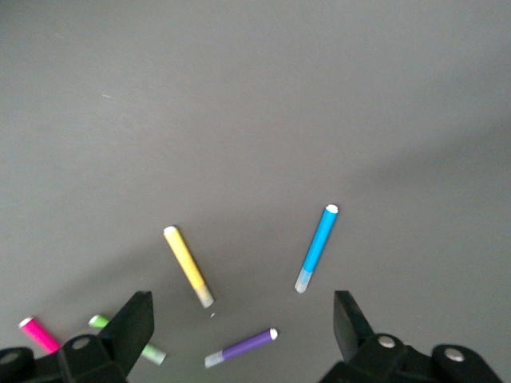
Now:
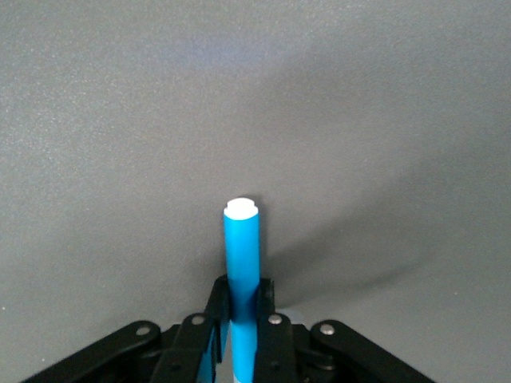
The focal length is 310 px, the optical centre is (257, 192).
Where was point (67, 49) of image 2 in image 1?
[263, 151]
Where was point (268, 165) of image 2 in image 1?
[324, 192]
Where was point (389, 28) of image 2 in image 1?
[370, 151]
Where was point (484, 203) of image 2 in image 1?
[405, 213]
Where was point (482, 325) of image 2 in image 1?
[405, 262]
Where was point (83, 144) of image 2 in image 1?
[262, 180]
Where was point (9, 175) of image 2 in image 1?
[235, 188]
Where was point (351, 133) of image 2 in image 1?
[355, 184]
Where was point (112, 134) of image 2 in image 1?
[272, 177]
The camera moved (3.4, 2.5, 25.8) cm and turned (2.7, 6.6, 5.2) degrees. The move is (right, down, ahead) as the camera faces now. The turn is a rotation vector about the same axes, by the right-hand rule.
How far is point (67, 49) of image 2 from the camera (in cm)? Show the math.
Match in image 1: (263, 151)
Lens distortion: small
Without the rotation = (263, 151) rotated by (-2.7, -6.6, -5.2) degrees = (224, 167)
Parallax in x = 224 − 67 = 157 px
Pixels from centre = 224 − 257 = -33 px
Depth = (focal length × move right − pixels from centre × move ahead) / parallax = (310 × 3.4 − (-33) × 25.8) / 157 = (1054 − (-851.4)) / 157 = 1905.4 / 157 = 12.1 cm
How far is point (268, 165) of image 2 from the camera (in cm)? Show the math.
Match in image 1: (324, 192)
Lens distortion: small
Without the rotation = (324, 192) rotated by (-2.7, -6.6, -5.2) degrees = (288, 202)
Parallax in y = 202 − 165 = 37 px
Pixels from centre = 202 − 192 = 10 px
Depth = (focal length × move down − pixels from centre × move ahead) / parallax = (310 × 2.5 − 10 × 25.8) / 37 = (775 − 258) / 37 = 517 / 37 = 14.0 cm
